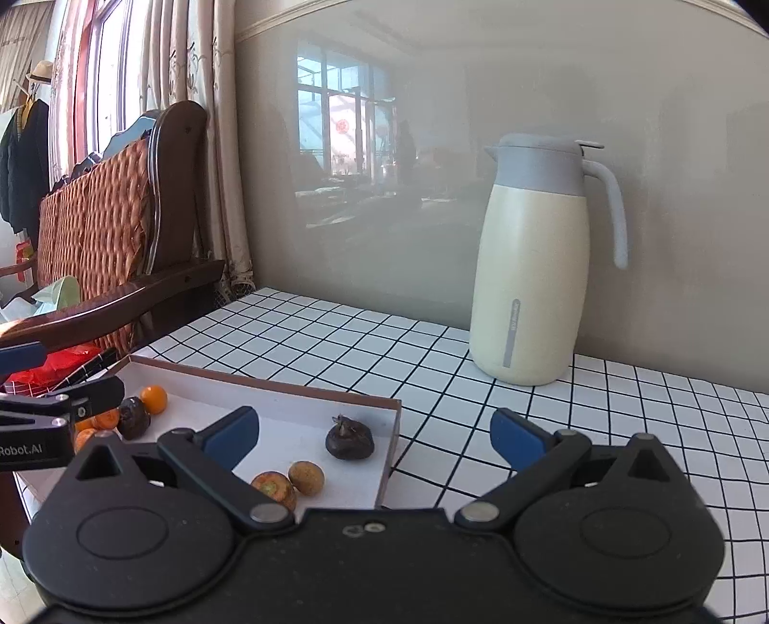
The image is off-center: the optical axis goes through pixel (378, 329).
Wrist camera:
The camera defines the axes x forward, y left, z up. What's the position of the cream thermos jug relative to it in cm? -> 32.3, -15.8, 8.6
